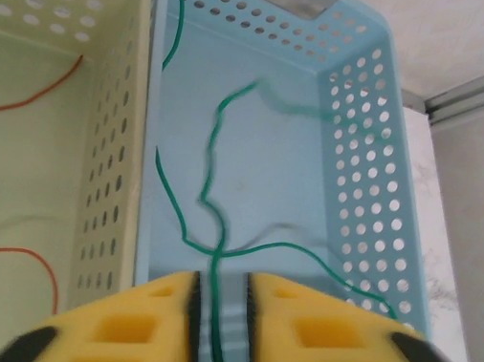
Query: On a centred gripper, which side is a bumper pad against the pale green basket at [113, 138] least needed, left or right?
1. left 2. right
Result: 2
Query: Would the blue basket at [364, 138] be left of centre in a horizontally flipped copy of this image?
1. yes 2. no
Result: 1
